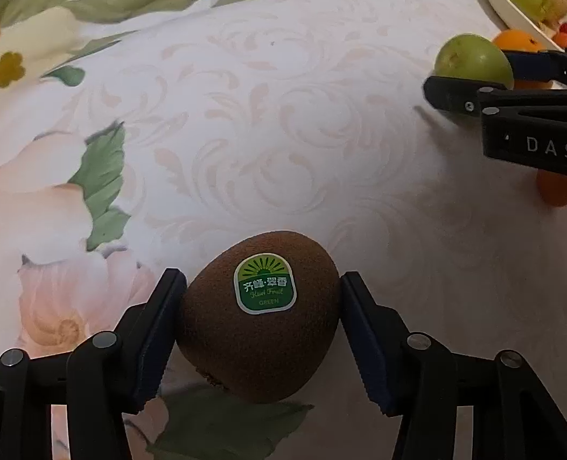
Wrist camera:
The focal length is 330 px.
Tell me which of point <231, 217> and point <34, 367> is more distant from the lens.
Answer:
Point <231, 217> is the farther one.
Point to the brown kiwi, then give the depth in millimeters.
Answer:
<259, 315>, 92 mm
